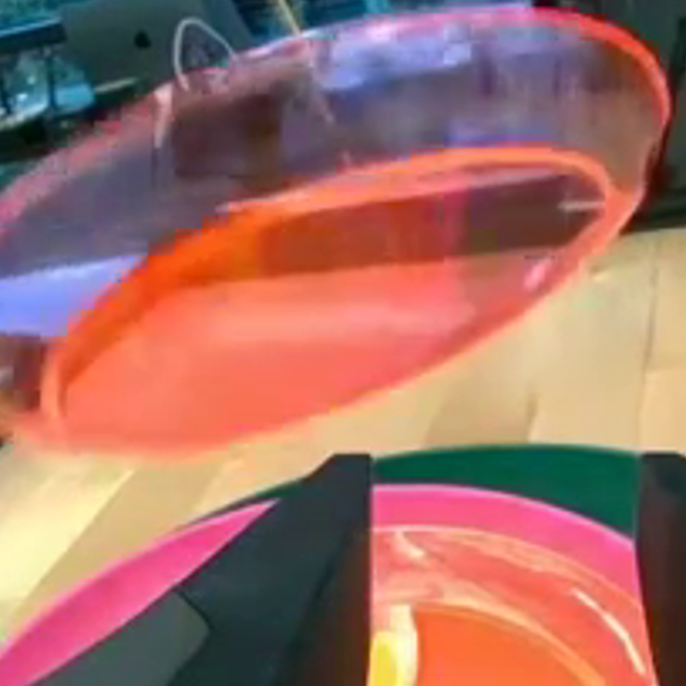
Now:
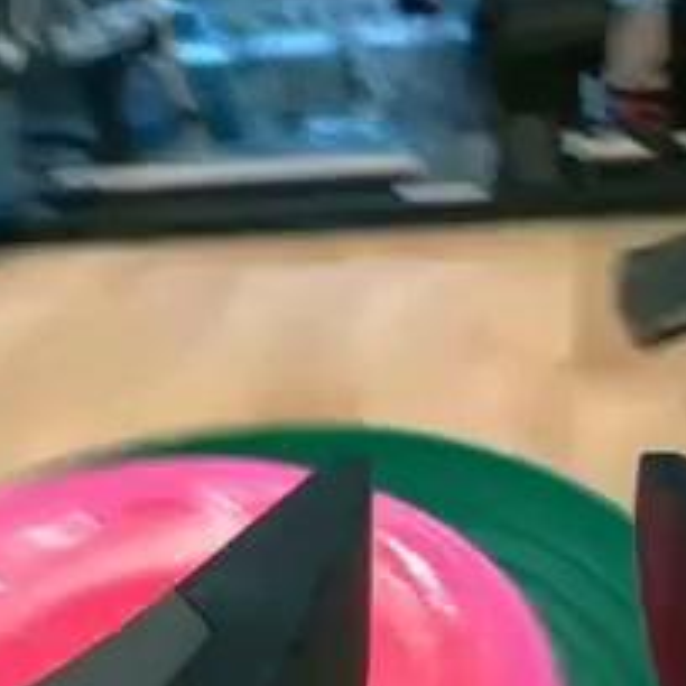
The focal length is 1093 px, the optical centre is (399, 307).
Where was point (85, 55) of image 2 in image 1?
[239, 96]
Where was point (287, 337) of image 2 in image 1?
[456, 357]
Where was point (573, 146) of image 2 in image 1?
out of view
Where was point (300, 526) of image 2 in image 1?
on the gripper
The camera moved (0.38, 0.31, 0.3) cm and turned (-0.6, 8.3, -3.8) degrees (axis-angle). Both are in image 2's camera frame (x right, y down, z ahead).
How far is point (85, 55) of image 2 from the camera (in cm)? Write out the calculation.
In image 1: (239, 96)
Lens distortion: small
With the camera's turn undone = (239, 96) rotated by (0.6, -8.3, 3.8) degrees = (88, 61)
Shift in y = 61 − 55 = 6 px, too small to triangulate
Estimated depth ≈ 202.7 cm
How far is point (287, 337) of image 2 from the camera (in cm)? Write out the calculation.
In image 1: (456, 357)
Lens distortion: small
With the camera's turn undone = (456, 357) rotated by (0.6, -8.3, 3.8) degrees = (294, 344)
Shift in x = 294 − 287 = 7 px, too small to triangulate
Estimated depth ≈ 55.1 cm
